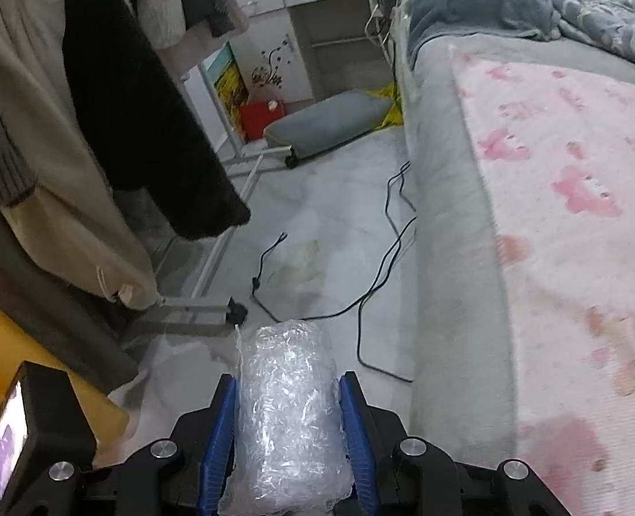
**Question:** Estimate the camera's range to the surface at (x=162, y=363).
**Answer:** 0.719 m

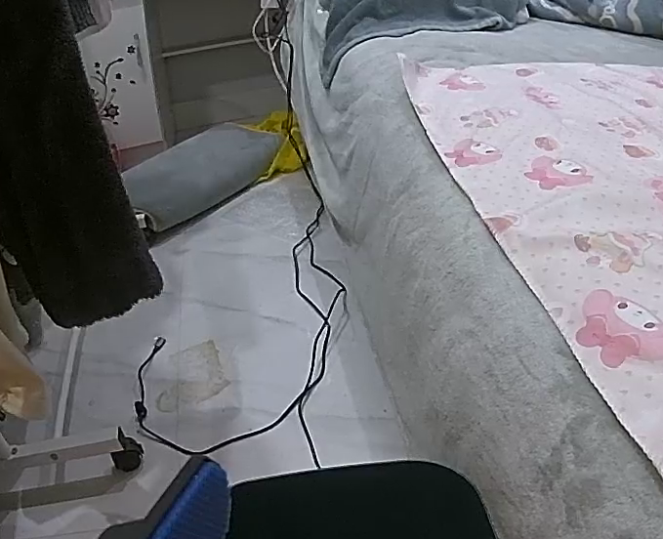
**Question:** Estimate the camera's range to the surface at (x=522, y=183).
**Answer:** 0.475 m

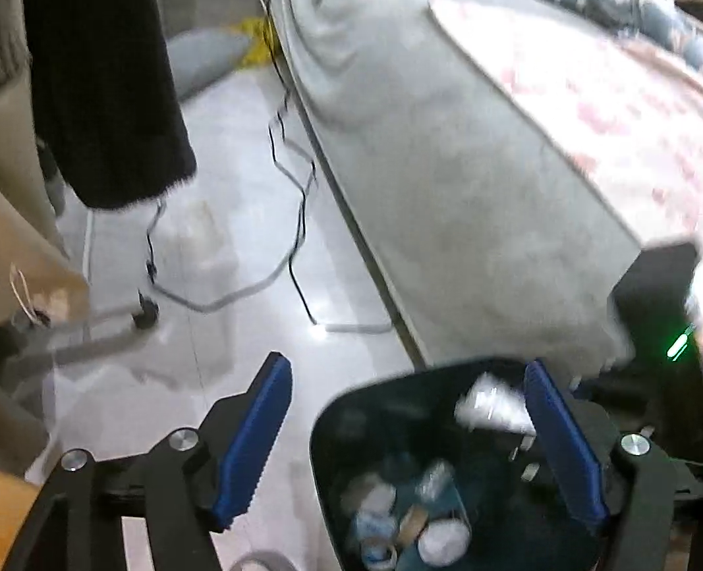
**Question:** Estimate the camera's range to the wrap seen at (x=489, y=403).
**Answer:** 0.240 m

